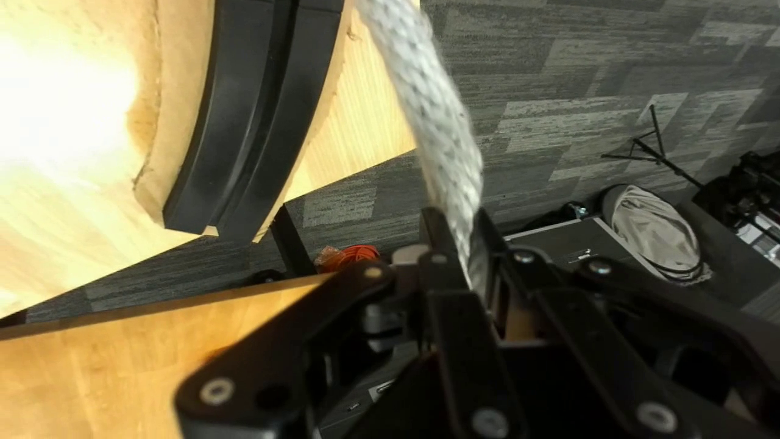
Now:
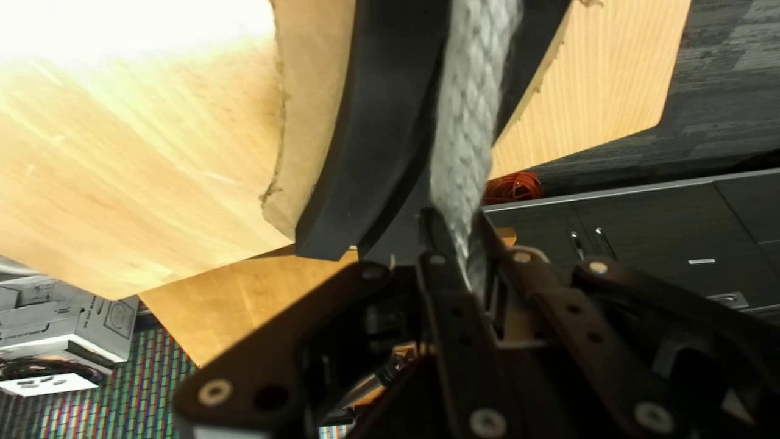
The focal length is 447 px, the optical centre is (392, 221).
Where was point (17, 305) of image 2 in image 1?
out of view
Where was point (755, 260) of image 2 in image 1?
hidden
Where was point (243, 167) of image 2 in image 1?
[108, 173]
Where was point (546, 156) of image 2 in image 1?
[358, 166]
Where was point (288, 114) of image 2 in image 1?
[163, 101]
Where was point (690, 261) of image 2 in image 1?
hidden
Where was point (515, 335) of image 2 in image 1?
on the gripper
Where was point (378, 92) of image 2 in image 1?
[231, 77]
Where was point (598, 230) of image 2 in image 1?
hidden
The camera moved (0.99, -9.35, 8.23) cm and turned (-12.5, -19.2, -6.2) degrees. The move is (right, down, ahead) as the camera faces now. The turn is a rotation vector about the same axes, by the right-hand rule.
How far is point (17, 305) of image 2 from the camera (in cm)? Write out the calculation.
Same point in image 1: out of view, so can't triangulate
Estimated depth ≈ 163.6 cm
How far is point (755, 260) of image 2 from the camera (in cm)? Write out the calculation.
Same point in image 1: hidden, so can't triangulate
Estimated depth ≈ 150.7 cm
